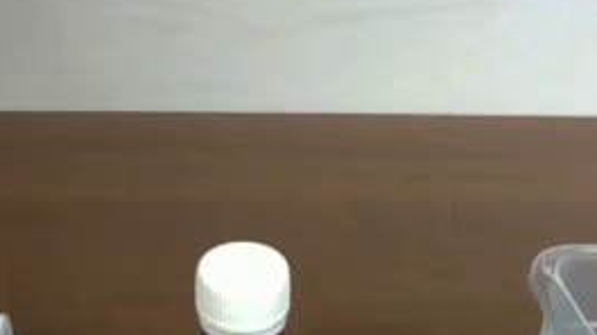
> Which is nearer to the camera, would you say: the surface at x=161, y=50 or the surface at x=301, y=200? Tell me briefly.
It's the surface at x=301, y=200.
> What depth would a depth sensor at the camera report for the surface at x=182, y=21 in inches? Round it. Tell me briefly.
23 inches.
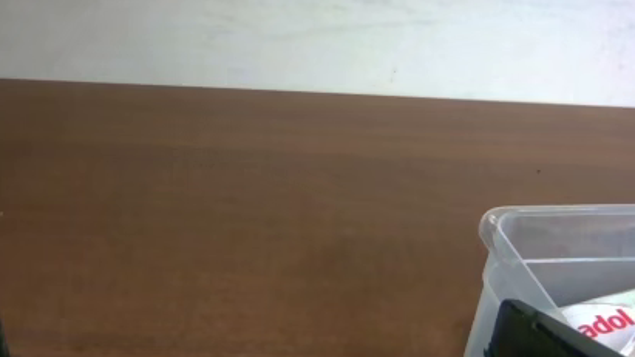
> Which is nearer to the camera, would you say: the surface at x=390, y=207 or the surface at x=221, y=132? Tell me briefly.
It's the surface at x=390, y=207.
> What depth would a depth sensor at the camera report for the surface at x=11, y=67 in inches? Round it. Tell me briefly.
23 inches.
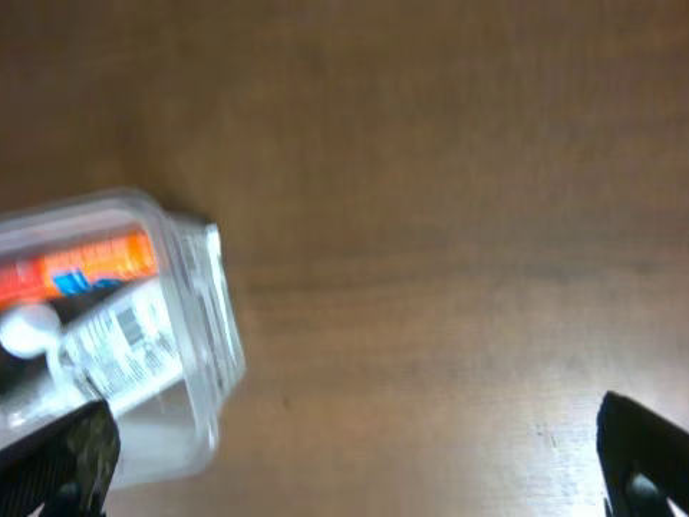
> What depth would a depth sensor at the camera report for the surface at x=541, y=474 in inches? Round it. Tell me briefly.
12 inches.
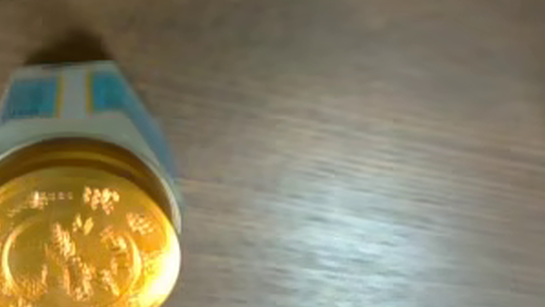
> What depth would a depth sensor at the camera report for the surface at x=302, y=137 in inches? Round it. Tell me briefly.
6 inches.
